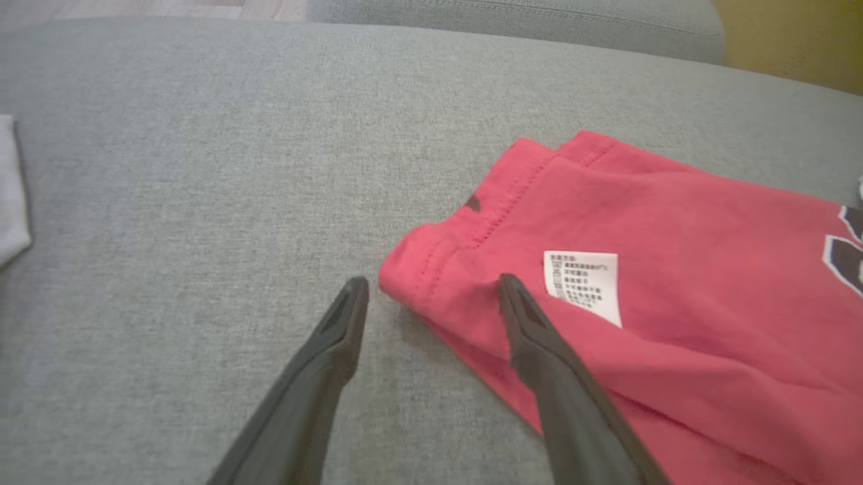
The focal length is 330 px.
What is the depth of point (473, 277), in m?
0.11
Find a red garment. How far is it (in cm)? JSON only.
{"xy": [726, 369], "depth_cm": 9.3}
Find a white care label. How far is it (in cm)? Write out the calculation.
Location: (580, 271)
Opposite edges: (546, 287), (616, 290)
Span in pixels = √((616 - 546)² + (290 - 287)²) = 70 px
Physical span ≈ 2.5 cm
Distance from the camera = focal length × physical span / span in pixels = 330 × 2.5 / 70 = 11.8 cm
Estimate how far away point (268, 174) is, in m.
0.14
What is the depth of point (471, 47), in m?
0.23
